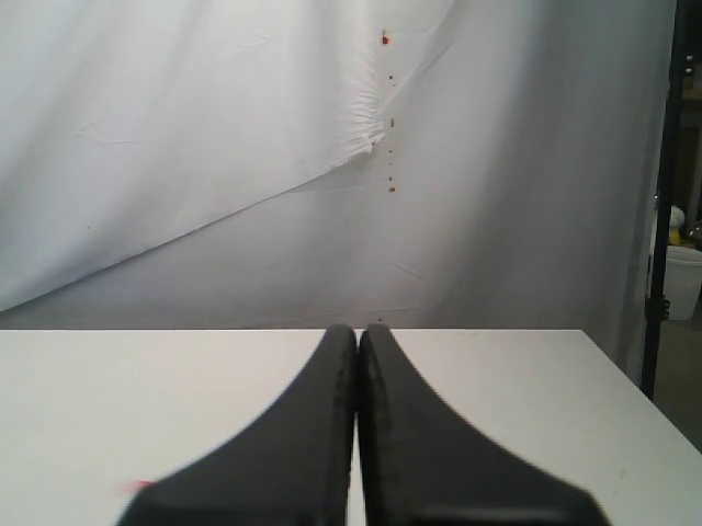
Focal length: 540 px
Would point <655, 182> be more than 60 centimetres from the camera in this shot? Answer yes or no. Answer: yes
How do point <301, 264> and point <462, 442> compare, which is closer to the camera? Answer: point <462, 442>
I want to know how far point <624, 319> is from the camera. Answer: 106.3 centimetres
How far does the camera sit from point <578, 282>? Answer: 103.8 centimetres
